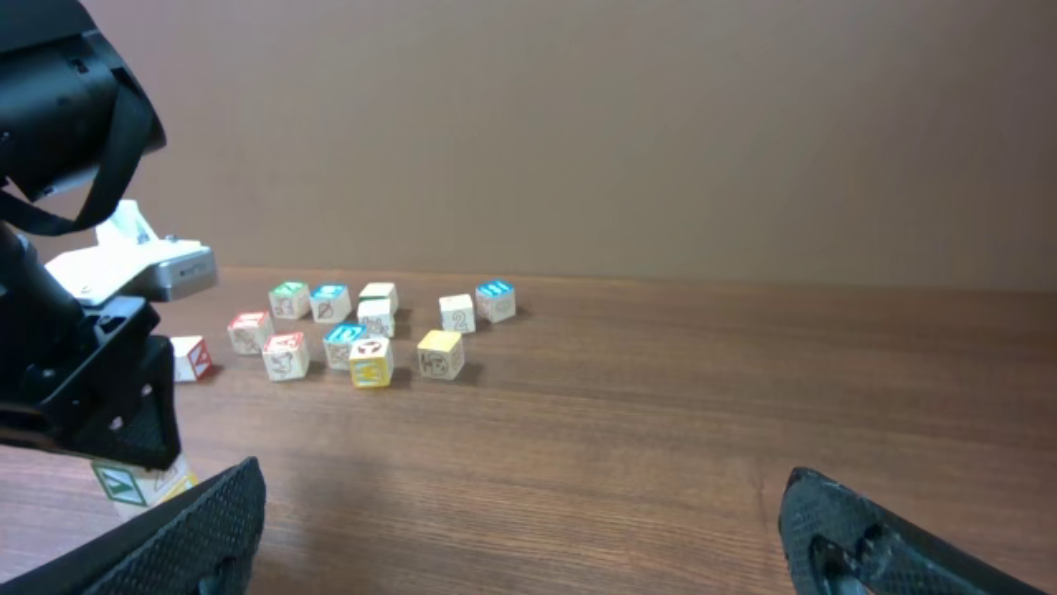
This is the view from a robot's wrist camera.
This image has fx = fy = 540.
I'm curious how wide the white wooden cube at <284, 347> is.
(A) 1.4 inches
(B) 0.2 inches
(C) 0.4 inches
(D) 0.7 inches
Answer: A
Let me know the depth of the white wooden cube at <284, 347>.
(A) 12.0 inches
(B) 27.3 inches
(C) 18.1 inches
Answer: C
